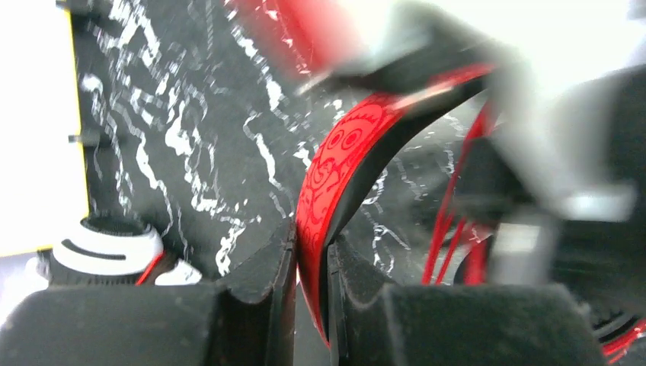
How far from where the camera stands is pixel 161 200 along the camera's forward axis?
385 mm

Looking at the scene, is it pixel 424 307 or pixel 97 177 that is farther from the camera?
pixel 97 177

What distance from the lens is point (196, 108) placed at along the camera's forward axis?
368 millimetres

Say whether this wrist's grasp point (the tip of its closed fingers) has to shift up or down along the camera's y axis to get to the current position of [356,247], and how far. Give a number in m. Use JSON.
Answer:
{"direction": "down", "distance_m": 0.045}

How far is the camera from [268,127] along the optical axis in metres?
0.350

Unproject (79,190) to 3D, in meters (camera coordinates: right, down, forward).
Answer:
(-0.275, 0.005, 0.377)

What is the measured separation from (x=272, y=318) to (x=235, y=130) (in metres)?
0.322

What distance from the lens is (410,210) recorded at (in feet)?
1.060

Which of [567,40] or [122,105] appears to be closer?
[567,40]

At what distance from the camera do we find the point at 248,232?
14.28 inches

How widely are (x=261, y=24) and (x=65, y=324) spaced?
365 mm

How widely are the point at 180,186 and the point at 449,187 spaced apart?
0.291 meters

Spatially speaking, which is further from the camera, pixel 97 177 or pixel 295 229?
pixel 97 177

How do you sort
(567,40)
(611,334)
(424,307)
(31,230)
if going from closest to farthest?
(424,307), (567,40), (611,334), (31,230)

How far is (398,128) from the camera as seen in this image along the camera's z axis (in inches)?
4.50

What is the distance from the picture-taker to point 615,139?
0.071 m

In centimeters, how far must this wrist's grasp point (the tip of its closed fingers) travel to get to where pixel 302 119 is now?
21.1

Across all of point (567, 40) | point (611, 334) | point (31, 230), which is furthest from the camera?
point (31, 230)

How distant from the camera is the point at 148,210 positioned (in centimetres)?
38.9

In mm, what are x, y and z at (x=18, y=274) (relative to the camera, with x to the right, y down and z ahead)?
(-387, 115, 421)

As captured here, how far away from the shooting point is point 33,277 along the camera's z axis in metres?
0.310

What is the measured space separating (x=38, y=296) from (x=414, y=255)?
32.3cm

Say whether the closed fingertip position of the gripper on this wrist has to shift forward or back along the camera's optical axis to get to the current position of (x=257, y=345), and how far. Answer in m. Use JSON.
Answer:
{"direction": "back", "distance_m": 0.094}

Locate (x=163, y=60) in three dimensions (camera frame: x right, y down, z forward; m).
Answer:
(-0.175, -0.143, 0.373)

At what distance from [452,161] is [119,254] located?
1.077 feet

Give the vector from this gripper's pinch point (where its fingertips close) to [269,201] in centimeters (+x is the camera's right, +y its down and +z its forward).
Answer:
(-4.9, -0.1, 20.6)

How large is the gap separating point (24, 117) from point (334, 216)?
1.320 feet
